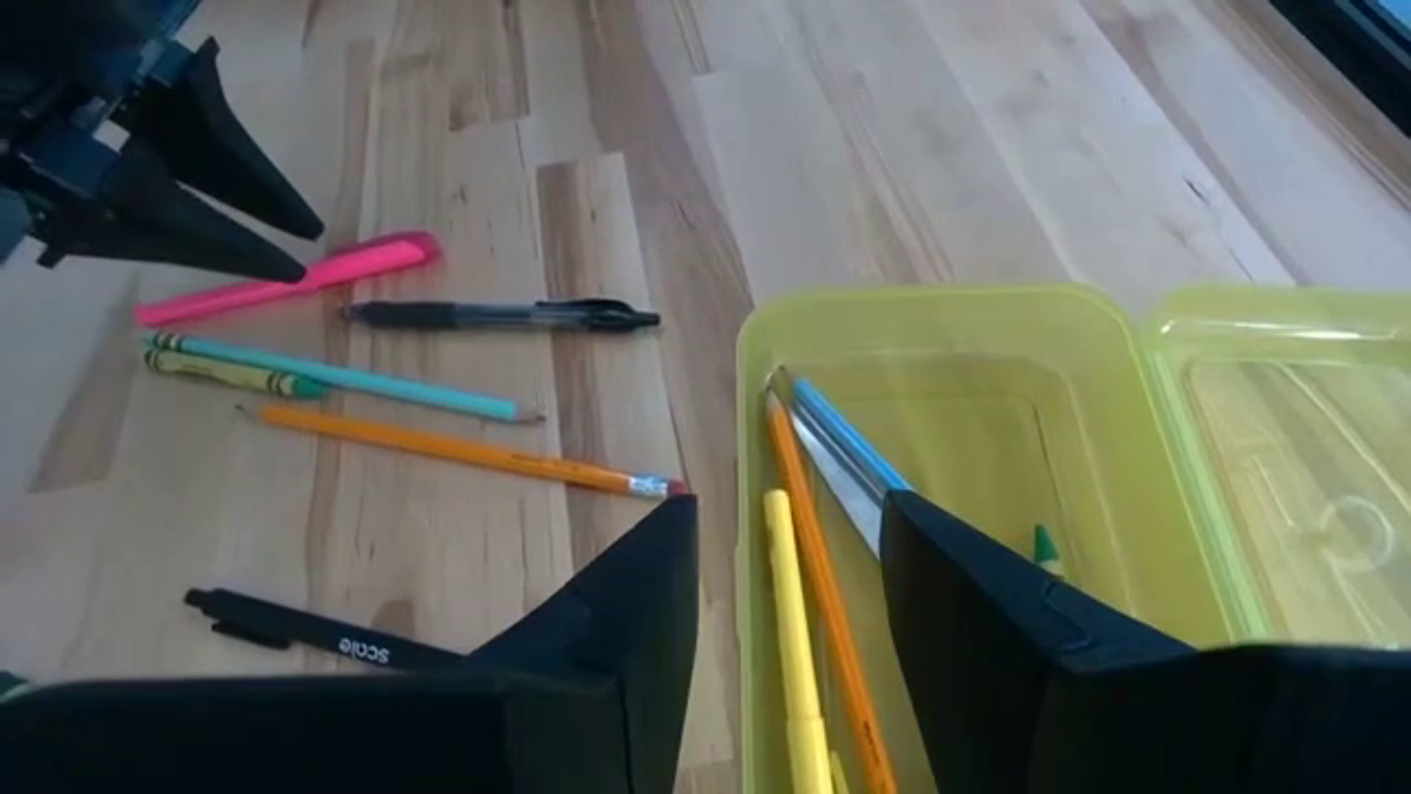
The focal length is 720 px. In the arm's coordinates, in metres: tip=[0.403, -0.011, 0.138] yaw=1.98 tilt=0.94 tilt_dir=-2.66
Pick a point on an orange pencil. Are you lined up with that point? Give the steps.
Orange pencil: at (834, 603)
Going straight down, the gripper lands at: (794, 698)
Error right in the picture ≈ 0.014 m
Error up in the picture ≈ 0.029 m
Picture right, in the arm's axes = (cos(yaw), sin(yaw)) = (cos(1.98), sin(1.98)) = (-0.398, 0.917)
Picture up, in the arm's axes = (-sin(yaw), cos(yaw)) = (-0.917, -0.398)
Move = error right × picture right + error up × picture up = 0.014 × (-0.398, 0.917) + 0.029 × (-0.917, -0.398) = (-0.032, 0.001) m
Target = tip + move = (0.403, -0.011) + (-0.032, 0.001) = (0.371, -0.010) m
Length of the move = √((-0.032)² + 0.001²) = 0.032 m
Lined up (within 0.02 m)? 0.032 ≥ 0.02, so no
